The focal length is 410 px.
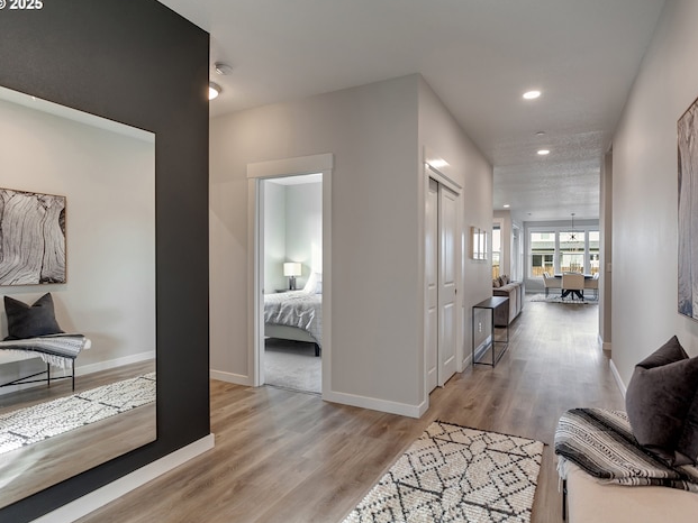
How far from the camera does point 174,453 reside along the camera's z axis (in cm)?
237

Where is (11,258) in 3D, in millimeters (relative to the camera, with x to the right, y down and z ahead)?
(-1397, -11, 1703)

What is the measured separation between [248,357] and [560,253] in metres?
13.8

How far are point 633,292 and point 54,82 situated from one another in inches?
157

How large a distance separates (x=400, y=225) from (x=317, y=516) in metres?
2.05

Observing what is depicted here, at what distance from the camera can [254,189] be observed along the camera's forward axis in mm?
3847

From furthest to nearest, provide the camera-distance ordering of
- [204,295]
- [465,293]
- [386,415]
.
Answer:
[465,293] → [386,415] → [204,295]

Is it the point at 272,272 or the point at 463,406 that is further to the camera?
the point at 272,272

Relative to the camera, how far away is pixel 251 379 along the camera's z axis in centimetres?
388

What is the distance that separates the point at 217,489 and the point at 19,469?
2.88 ft

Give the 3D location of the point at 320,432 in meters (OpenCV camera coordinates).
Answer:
(-0.20, 1.21, 2.88)

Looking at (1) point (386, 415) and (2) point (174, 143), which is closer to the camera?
(2) point (174, 143)

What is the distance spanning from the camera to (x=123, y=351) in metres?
2.15

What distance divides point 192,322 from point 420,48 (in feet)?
7.71

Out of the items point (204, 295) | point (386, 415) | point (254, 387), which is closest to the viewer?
point (204, 295)

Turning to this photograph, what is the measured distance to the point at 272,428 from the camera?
2947mm

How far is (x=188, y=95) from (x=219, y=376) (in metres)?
2.69

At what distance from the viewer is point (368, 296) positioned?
3365mm

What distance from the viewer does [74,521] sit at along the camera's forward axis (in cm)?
186

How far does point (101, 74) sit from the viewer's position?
2.01 m

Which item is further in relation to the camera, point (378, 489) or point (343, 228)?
point (343, 228)

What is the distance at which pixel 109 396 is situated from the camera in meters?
2.12

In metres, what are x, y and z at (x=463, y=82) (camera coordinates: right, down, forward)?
(0.94, -1.46, 3.35)
